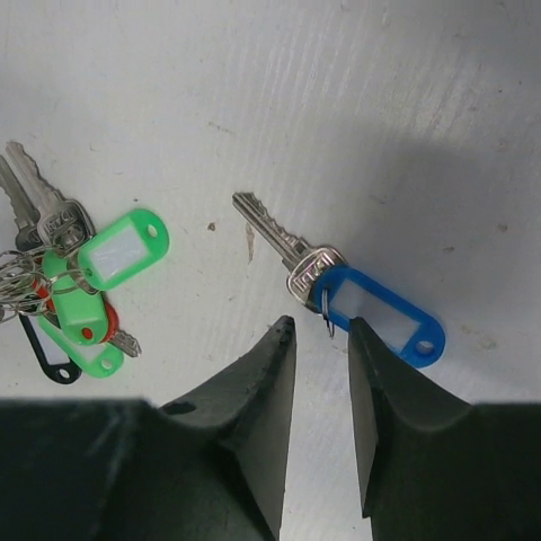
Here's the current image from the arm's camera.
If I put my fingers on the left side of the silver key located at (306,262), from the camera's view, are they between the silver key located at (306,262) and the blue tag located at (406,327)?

no

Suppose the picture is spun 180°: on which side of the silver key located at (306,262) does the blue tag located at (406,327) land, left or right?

left

